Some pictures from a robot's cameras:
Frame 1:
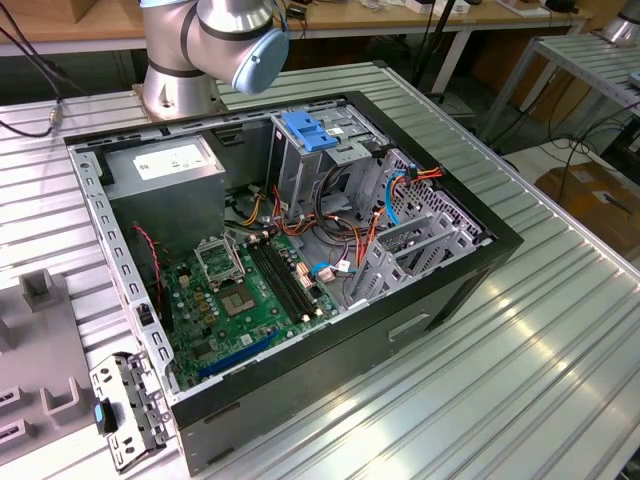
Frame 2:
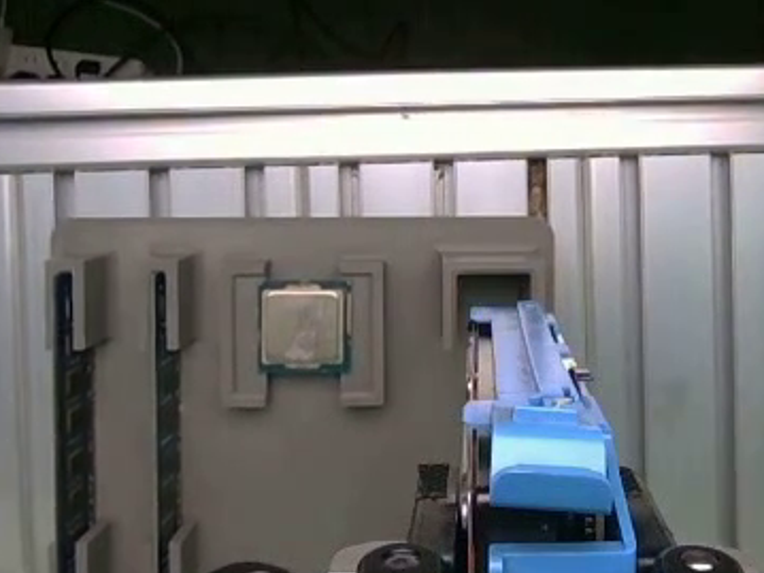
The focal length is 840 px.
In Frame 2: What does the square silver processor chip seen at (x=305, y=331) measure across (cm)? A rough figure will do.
4cm
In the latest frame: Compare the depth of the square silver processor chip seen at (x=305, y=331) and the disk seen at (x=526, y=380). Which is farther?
The square silver processor chip
